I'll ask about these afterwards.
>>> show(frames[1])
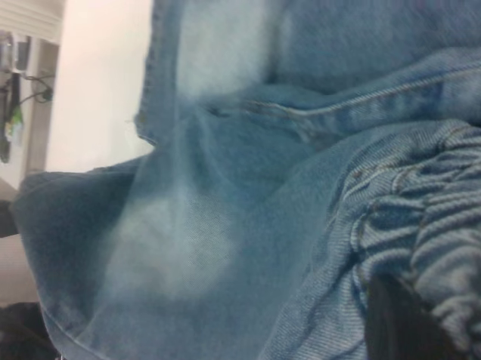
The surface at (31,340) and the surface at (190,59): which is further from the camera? the surface at (31,340)
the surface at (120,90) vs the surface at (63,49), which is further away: the surface at (63,49)
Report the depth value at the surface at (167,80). around 49.5 cm
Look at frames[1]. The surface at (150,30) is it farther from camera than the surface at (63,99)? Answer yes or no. no
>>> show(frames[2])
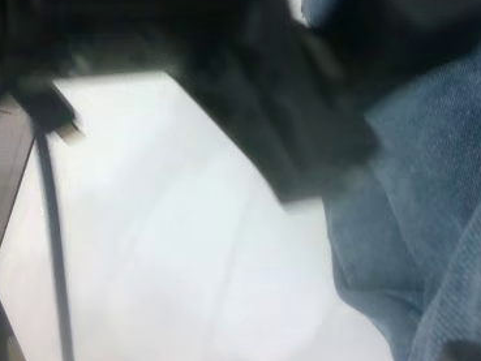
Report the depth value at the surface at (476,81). around 35.0 cm
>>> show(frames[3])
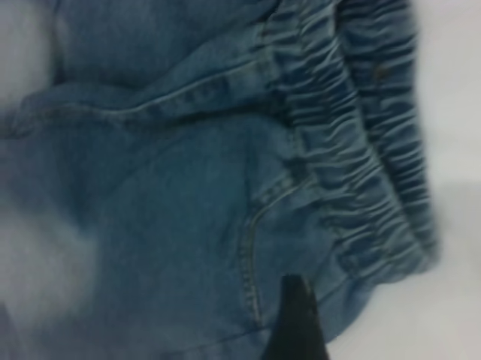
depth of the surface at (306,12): around 24.2 cm
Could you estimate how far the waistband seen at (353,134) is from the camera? around 24.0 cm
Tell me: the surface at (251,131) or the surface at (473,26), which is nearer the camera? the surface at (473,26)
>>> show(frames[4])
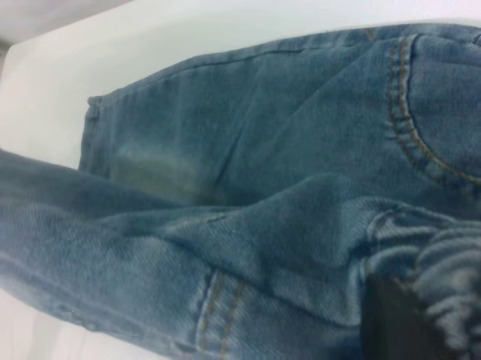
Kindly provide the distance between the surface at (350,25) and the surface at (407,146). around 9.1 cm
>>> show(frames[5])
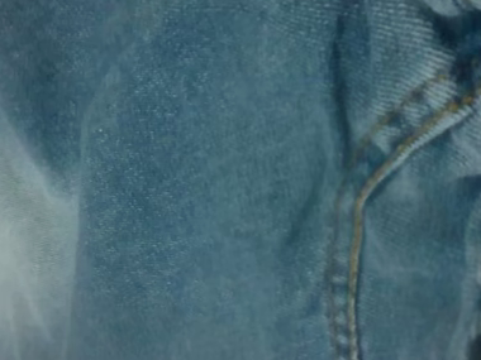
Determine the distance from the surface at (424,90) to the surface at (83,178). around 15.3 cm
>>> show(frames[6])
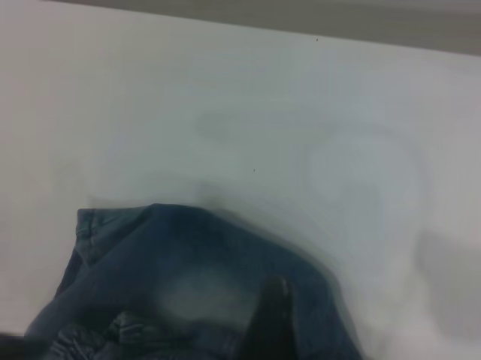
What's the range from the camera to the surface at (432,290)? around 29.2 cm
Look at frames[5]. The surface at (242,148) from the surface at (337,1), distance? around 5.6 cm
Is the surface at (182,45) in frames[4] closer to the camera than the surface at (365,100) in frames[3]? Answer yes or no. no
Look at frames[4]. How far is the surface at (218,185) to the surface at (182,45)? around 15.3 cm
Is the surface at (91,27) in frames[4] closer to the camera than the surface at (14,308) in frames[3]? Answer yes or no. no
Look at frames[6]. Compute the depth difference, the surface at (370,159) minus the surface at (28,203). around -13.9 cm
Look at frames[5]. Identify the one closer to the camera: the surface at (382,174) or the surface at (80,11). the surface at (382,174)
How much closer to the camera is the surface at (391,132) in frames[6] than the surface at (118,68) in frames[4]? 19.3 cm
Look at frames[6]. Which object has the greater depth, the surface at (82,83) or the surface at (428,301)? the surface at (82,83)
